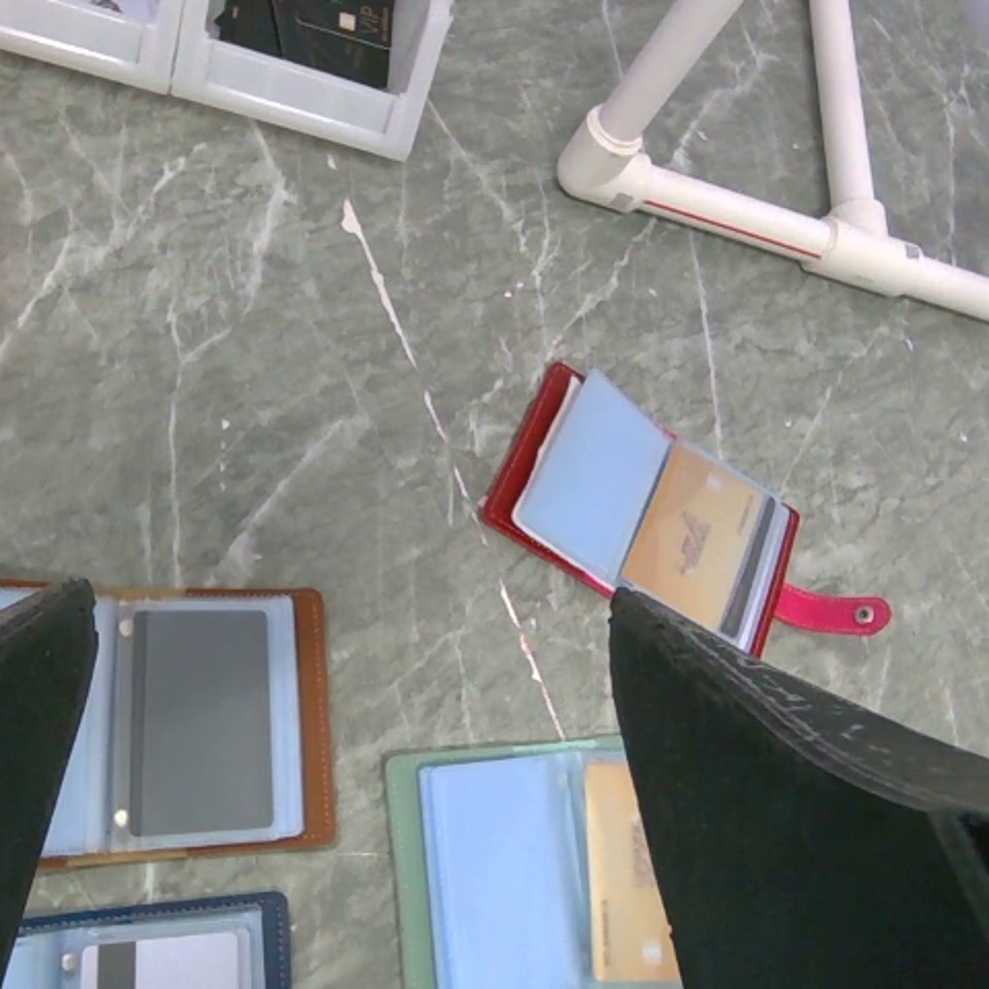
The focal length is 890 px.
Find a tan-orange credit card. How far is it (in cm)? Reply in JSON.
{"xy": [633, 932], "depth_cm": 37.0}
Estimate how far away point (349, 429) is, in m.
0.42
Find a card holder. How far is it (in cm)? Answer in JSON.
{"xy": [112, 829], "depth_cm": 32.4}
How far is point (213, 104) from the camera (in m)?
0.43
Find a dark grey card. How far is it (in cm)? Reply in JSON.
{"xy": [202, 680], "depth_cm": 35.1}
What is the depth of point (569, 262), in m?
0.50
